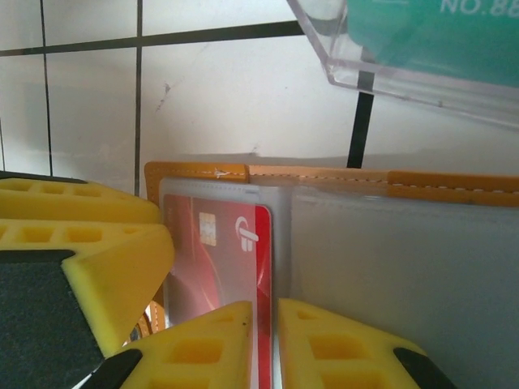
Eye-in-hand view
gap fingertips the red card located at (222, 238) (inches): 1
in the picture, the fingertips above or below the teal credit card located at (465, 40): below
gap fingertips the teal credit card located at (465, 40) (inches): 3
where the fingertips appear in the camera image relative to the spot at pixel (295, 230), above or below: below
